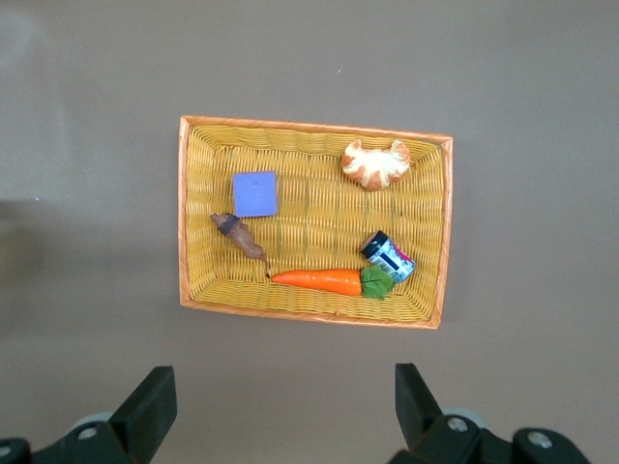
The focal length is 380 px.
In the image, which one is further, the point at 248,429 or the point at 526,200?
the point at 248,429

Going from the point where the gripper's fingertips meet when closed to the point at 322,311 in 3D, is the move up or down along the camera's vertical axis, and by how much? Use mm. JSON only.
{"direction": "down", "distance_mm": 59}

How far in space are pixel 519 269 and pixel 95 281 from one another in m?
0.706

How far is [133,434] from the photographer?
0.376 feet

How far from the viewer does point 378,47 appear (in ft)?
1.913

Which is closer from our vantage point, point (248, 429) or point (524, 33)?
point (524, 33)

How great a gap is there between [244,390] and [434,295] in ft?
1.162

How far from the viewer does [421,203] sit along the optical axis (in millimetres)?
581

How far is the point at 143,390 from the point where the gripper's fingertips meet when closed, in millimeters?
60

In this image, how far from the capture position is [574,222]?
23.49 inches

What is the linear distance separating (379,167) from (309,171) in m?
0.117

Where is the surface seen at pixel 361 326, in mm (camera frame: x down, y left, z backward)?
(154, -82, -621)

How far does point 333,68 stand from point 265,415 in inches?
23.04

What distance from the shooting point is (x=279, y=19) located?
584mm

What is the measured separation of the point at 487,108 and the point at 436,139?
0.433 feet

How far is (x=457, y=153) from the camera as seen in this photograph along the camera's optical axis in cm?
59.4

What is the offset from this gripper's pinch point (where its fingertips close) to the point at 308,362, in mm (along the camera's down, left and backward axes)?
(156, -5, -465)

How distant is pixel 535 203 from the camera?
596 mm

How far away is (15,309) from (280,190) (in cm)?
49.9

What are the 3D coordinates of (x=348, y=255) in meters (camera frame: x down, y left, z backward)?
(0.036, -0.060, -0.609)

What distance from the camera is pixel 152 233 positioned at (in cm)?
61.9

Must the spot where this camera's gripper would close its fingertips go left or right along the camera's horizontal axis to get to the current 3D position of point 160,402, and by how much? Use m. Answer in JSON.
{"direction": "left", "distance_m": 0.044}

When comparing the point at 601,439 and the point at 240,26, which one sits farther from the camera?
the point at 601,439

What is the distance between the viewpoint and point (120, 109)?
60.3cm

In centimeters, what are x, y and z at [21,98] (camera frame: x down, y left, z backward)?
(-22.1, 47.3, -60.6)
